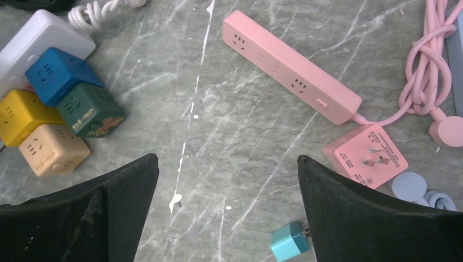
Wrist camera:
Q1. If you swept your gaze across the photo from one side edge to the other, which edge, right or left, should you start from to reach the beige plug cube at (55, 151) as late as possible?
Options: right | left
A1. right

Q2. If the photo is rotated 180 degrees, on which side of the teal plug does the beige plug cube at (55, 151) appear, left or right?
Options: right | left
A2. right

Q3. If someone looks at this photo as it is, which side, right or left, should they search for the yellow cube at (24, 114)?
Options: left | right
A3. left

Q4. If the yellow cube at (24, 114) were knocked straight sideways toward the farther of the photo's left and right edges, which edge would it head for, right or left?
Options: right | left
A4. right

